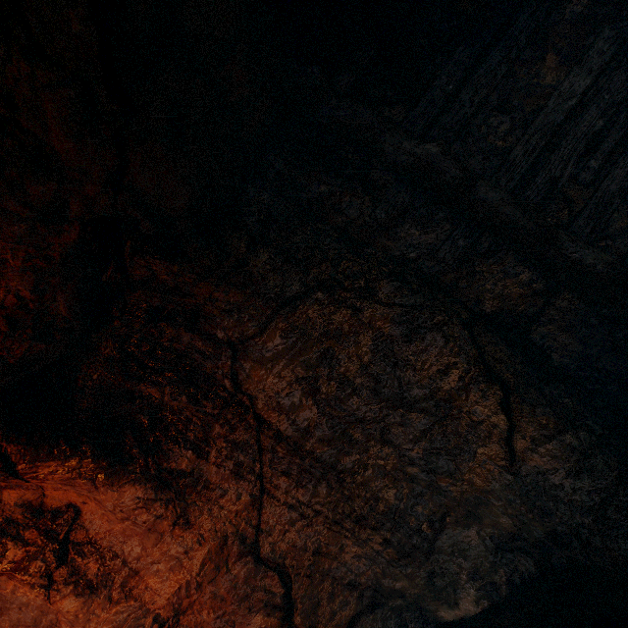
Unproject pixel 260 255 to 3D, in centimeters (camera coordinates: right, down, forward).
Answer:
(-57, -62, 333)

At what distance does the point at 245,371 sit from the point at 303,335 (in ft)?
2.31

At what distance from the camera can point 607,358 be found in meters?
2.93

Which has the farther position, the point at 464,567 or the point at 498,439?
the point at 464,567

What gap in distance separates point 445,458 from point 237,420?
6.82 feet

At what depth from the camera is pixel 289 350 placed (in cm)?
315

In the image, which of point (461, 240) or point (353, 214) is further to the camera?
point (353, 214)

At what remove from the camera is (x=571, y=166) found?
284cm

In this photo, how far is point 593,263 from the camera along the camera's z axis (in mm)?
2400

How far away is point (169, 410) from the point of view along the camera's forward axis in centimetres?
325

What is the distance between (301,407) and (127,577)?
2339mm

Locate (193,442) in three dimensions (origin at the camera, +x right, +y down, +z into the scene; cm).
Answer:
(-125, 133, 327)

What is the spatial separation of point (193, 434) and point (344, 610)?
2.45 m

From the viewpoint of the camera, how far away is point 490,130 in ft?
10.7

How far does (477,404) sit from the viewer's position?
2830 mm

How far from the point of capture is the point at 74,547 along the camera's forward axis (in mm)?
3000

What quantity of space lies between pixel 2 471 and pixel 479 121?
5355 millimetres

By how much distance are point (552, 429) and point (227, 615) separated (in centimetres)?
347

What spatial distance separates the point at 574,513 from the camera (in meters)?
2.44

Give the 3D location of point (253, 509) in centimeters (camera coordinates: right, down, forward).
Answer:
(-62, 201, 323)

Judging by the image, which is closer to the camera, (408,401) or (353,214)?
(408,401)
